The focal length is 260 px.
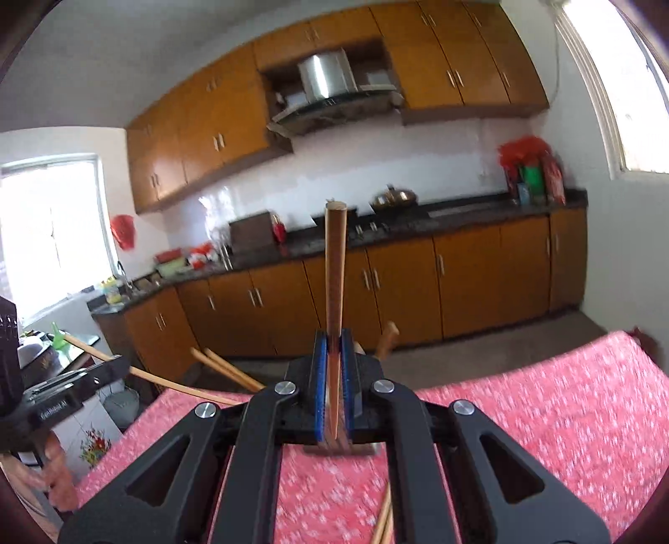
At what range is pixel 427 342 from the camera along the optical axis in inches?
60.63

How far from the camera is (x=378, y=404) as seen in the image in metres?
0.074

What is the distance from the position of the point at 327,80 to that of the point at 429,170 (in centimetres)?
98.7

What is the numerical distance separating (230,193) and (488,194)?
215.1cm

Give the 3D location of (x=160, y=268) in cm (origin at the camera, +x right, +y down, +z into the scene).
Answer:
(-166.8, -3.9, 208.6)

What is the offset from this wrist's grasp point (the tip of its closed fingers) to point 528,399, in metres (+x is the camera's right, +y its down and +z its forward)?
(0.344, 0.189, 0.189)

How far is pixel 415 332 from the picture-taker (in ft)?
4.987

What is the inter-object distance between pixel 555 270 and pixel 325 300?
4.990ft

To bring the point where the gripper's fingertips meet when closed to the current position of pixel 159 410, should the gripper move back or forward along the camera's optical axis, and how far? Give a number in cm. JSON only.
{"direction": "forward", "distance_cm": 35.8}

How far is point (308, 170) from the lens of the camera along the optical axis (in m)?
1.912

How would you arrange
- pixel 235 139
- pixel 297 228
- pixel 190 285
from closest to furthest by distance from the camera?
pixel 235 139 < pixel 190 285 < pixel 297 228

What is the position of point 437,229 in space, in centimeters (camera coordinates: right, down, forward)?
(56.1, -23.3, 130.9)

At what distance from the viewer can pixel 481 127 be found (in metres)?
1.530

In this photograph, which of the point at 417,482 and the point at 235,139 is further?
the point at 235,139

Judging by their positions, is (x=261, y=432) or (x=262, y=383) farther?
(x=262, y=383)

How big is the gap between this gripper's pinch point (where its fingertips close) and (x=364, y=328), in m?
1.489

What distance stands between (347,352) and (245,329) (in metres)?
1.822

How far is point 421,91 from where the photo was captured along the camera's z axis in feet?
4.118

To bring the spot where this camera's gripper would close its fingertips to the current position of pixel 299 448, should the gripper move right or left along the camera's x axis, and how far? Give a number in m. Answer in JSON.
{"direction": "left", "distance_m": 0.061}

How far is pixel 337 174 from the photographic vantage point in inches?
73.86

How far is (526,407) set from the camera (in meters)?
0.305

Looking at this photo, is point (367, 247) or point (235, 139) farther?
point (235, 139)

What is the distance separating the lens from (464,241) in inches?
51.01

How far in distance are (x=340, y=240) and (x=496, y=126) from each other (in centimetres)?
221.1

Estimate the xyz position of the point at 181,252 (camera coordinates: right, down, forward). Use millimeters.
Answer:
(-1519, -199, 2254)

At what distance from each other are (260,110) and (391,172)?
1.053m

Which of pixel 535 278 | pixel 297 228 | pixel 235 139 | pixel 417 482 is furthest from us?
pixel 297 228
